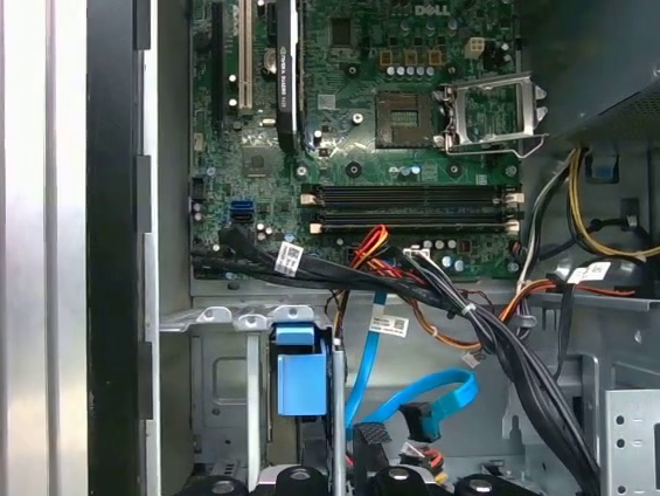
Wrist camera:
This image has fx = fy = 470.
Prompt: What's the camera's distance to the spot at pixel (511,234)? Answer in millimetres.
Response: 350

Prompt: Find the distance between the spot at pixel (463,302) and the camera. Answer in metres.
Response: 0.280

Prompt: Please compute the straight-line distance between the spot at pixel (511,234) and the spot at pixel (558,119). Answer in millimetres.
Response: 84

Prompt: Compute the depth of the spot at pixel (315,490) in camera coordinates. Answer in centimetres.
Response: 10.4

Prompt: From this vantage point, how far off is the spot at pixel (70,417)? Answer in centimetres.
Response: 34.2

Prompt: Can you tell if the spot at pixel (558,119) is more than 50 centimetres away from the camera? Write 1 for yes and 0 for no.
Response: 0

